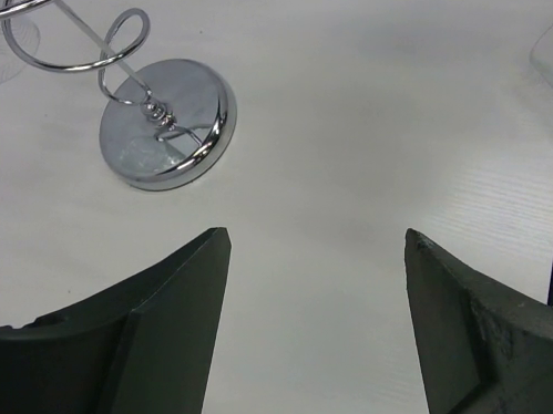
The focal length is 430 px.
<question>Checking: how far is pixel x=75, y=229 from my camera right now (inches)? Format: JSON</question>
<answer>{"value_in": 17.8}</answer>
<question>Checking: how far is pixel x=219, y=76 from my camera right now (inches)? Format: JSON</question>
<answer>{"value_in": 17.7}</answer>
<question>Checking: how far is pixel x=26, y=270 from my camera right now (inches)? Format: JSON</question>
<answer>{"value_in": 17.8}</answer>
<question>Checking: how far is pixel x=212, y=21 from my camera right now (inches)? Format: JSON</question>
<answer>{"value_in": 19.4}</answer>
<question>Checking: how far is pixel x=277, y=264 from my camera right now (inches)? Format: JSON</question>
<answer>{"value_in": 14.9}</answer>
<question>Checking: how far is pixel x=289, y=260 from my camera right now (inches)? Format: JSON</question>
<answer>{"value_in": 14.8}</answer>
